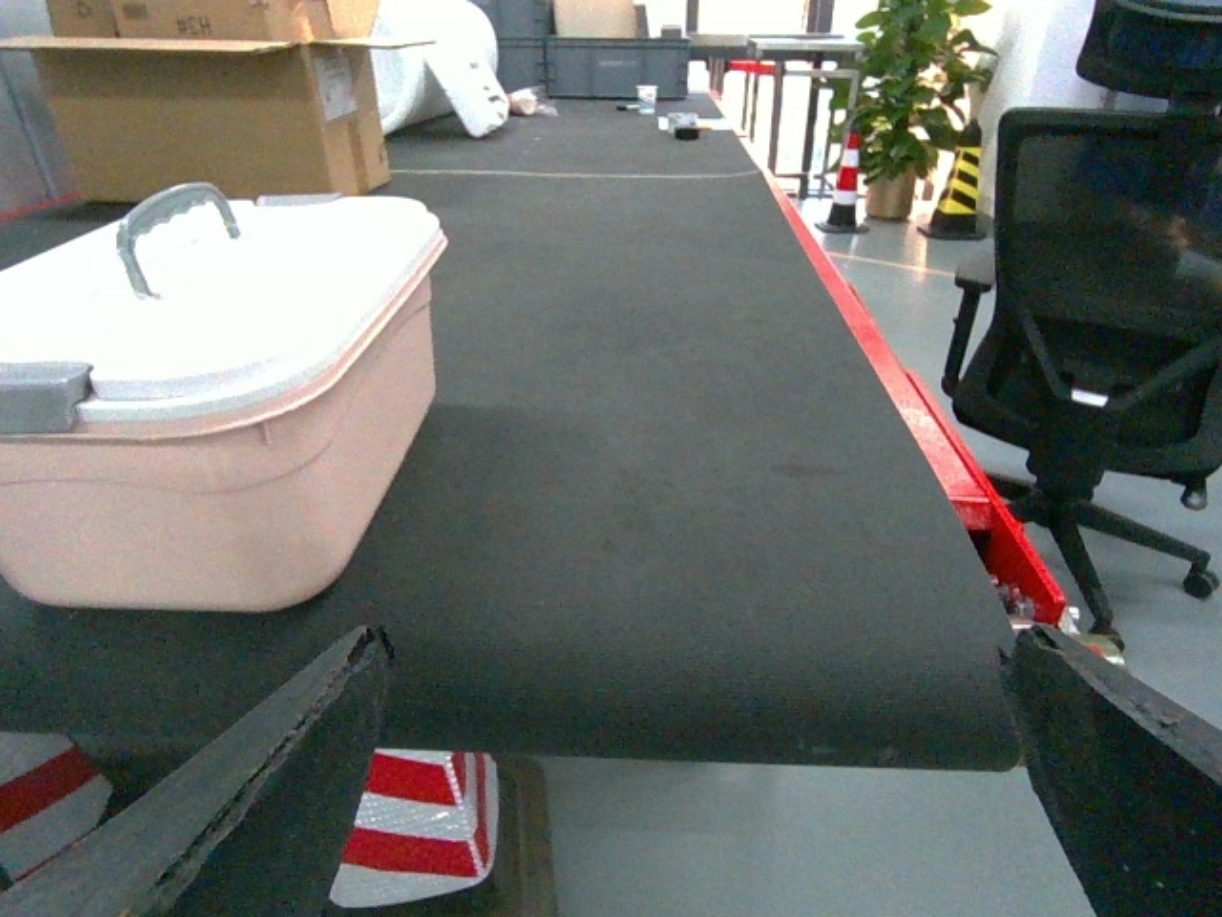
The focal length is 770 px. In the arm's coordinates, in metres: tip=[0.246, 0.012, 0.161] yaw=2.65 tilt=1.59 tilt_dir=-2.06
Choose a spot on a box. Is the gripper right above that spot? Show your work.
Box: at (212, 480)
Spot straight below the gripper: below the image
Offset right in the image ≈ -0.204 m
Offset up in the image ≈ 0.238 m
Image right, in the arm's axes = (cos(yaw), sin(yaw)) = (cos(2.65), sin(2.65)) = (-0.882, 0.472)
Image up, in the arm's axes = (-sin(yaw), cos(yaw)) = (-0.472, -0.882)
Move = offset right * image right + offset up * image up = -0.204 * (-0.882, 0.472) + 0.238 * (-0.472, -0.882) = (0.068, -0.306) m
New position = tip + move = (0.246, 0.012) + (0.068, -0.306) = (0.314, -0.294) m
Distance to move = sqrt(0.068^2 + (-0.306)^2) = 0.313 m
Lined up (within 0.02 m)? 0.313 >= 0.02, so no
